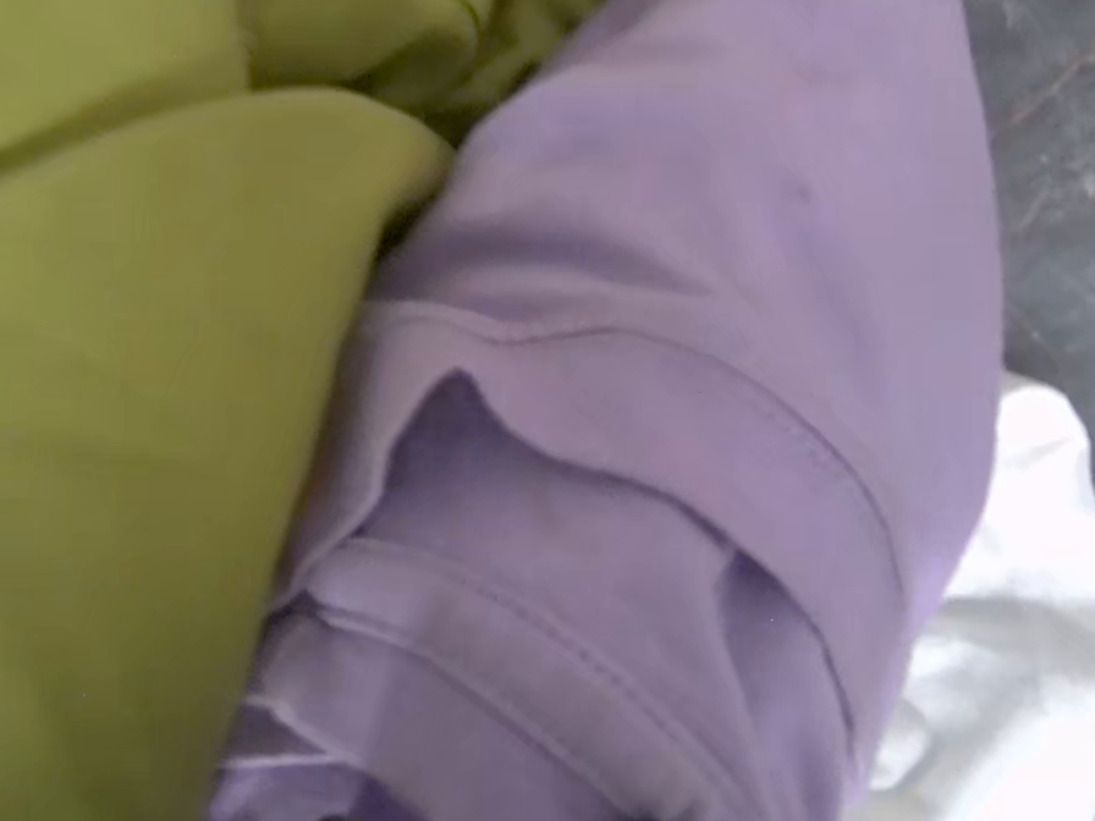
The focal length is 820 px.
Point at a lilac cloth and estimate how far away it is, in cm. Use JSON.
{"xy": [643, 502], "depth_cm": 9.6}
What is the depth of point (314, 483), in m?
0.11
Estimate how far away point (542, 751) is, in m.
0.09
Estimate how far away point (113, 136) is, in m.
0.09
